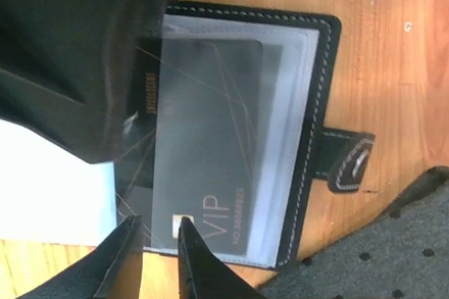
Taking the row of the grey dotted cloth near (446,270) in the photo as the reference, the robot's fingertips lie above it.
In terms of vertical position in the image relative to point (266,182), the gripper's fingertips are further down.
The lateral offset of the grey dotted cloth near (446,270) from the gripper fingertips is 4.3 inches to the right.
